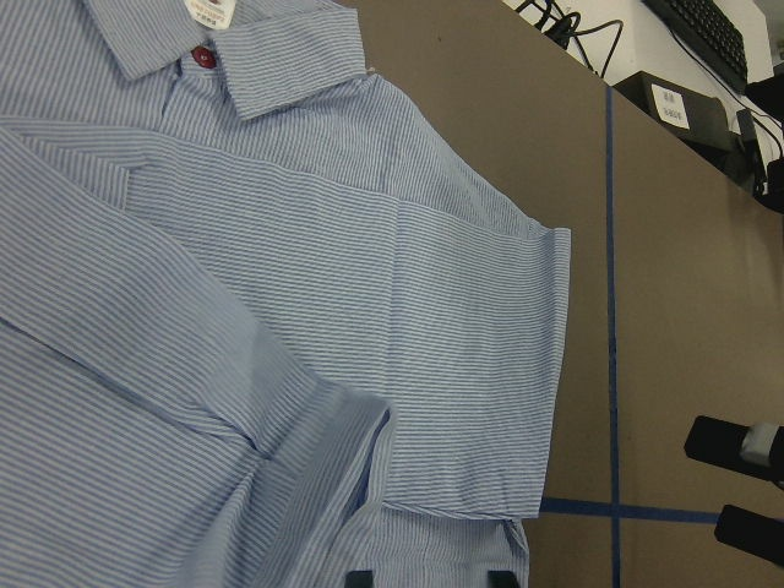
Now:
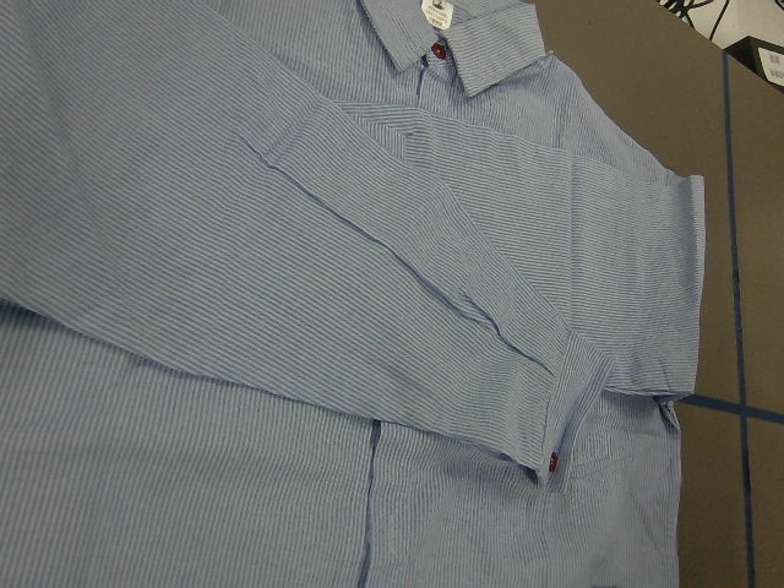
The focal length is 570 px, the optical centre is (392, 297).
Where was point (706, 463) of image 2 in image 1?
[565, 586]
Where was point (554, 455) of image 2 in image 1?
out of view
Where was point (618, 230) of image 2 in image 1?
[458, 297]
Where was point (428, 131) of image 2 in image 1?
[169, 165]
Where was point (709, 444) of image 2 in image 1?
[571, 559]
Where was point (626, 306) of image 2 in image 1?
[463, 395]
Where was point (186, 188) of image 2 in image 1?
out of view
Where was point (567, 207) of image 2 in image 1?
[388, 269]
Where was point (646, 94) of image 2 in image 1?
[508, 130]
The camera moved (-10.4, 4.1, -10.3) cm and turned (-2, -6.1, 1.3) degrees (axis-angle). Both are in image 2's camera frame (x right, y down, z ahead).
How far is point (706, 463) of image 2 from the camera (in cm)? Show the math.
Same point in image 1: (565, 586)
Lens distortion: small
Corrected for the turn = (565, 586) rotated by (2, 6.1, -1.3) degrees = (637, 567)
Shift in y = 567 - 463 = 104 px
Pixels from centre = 567 - 297 = 270 px
Depth = (focal length * move down - pixels from centre * move ahead) / shift = (570 * 4.1 - 270 * (-10.3)) / 104 = (2337 - (-2781)) / 104 = 5118 / 104 = 49.2 cm
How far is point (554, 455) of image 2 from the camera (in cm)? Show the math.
Same point in image 1: out of view, so can't triangulate
Estimated depth ≈ 38.6 cm
